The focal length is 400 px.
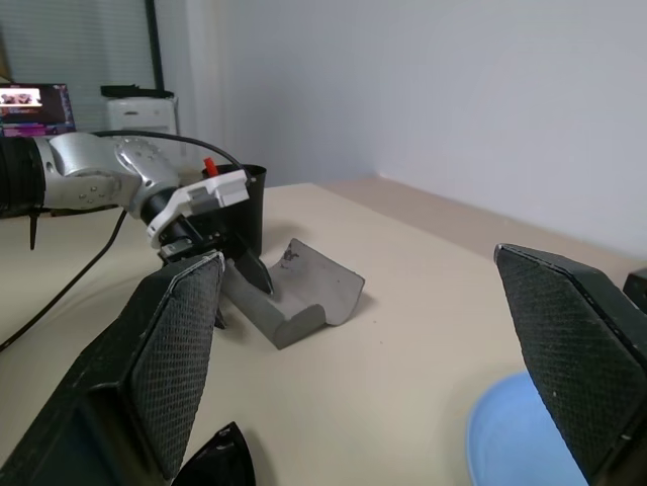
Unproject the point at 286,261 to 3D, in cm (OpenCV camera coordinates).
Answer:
(-4.1, 2.3, 49.2)

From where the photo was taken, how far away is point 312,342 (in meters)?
0.379

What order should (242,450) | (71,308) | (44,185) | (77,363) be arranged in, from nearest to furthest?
(77,363)
(242,450)
(44,185)
(71,308)

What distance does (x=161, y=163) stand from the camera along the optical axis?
0.394m

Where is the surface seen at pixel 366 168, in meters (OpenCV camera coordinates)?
(0.109, -0.174, 0.945)

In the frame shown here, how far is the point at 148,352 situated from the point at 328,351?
1.044ft

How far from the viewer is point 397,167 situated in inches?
34.16

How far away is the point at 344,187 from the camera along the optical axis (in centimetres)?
91.1

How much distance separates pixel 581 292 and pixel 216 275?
0.077 m

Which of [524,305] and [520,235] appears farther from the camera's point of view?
[520,235]

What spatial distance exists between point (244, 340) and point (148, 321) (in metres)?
0.325

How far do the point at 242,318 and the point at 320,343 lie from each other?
87 mm

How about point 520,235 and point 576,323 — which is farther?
point 520,235

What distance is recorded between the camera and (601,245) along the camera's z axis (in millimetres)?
580

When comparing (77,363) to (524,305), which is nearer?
(77,363)

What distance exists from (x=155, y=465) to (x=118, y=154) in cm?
36.3

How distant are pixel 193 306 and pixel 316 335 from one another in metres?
0.319

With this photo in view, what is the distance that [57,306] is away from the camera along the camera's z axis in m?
0.413

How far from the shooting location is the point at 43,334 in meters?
0.371

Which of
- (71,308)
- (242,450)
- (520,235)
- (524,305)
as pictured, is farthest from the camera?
(520,235)

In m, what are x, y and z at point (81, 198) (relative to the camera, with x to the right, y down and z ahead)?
(-0.212, -0.039, 0.352)

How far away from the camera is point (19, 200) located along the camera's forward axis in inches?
12.56

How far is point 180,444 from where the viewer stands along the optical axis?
71 mm
